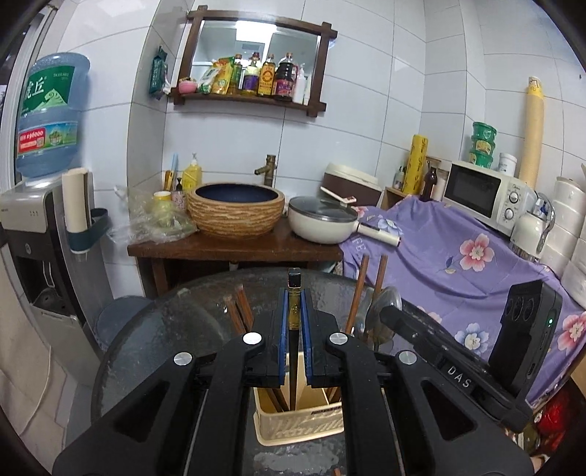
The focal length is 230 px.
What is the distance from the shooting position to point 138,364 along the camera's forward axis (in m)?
0.280

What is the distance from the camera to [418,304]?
0.718m

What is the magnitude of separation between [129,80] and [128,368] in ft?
2.597

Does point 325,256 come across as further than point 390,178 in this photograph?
No

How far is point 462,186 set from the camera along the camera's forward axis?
2.796 feet

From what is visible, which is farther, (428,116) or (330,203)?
(428,116)

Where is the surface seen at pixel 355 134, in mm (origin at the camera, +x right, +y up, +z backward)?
(346, 566, -1124)

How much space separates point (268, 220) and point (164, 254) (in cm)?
38.6

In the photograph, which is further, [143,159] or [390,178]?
[390,178]

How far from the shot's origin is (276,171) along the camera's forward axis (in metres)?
1.112

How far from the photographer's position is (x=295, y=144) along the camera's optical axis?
107.5cm

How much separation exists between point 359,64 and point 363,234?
958 millimetres

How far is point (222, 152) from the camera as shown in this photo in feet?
3.289

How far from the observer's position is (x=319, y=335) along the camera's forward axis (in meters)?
0.084

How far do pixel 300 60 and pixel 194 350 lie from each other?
1.251m

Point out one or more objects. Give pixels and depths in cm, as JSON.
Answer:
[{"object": "cream holder", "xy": [296, 420], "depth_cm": 16.4}, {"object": "dark chopstick", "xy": [293, 307], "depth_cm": 11.8}]

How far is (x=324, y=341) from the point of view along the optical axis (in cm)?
8.2

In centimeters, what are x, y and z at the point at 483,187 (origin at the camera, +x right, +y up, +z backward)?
(86.1, 22.2, -72.6)
